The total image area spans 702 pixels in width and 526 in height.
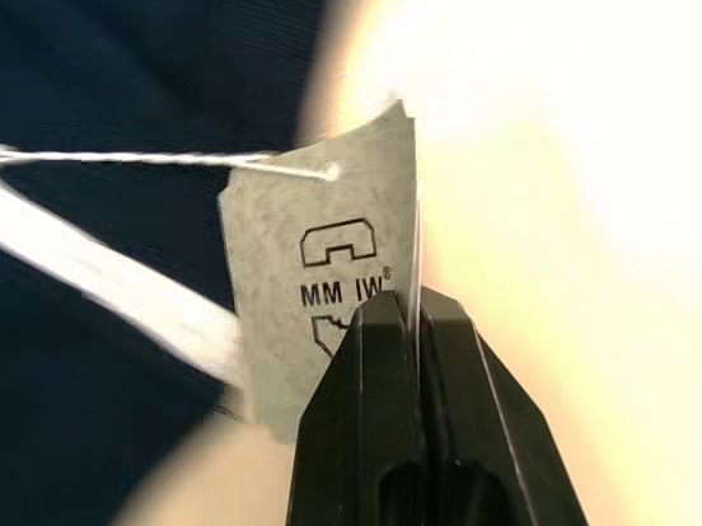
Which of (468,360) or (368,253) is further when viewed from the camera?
(368,253)

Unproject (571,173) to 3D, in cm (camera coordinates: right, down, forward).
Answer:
(4.9, -2.0, 11.0)

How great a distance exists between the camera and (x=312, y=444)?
0.06 metres

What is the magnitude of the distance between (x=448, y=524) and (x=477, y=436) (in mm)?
12

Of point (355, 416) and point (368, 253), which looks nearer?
point (355, 416)

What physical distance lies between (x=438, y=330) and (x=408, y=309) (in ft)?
0.04

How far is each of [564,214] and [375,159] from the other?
0.144ft

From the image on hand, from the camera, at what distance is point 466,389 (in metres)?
0.07

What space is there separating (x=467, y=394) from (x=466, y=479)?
0.43 inches

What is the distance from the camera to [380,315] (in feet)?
0.26

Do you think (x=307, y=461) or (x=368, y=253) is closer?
(x=307, y=461)

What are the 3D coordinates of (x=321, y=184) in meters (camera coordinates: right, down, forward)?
(-0.006, -0.017, 0.110)

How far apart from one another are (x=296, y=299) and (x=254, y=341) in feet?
0.06

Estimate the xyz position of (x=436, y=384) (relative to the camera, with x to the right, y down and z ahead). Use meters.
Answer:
(0.012, 0.016, 0.067)

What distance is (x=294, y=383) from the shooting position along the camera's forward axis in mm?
114

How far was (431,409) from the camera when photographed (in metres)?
0.07

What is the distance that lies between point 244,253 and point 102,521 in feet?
0.29

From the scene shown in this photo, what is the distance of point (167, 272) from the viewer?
0.425ft

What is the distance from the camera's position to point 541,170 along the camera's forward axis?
11.2 centimetres

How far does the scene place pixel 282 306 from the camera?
4.54 inches

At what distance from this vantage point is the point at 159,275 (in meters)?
0.13
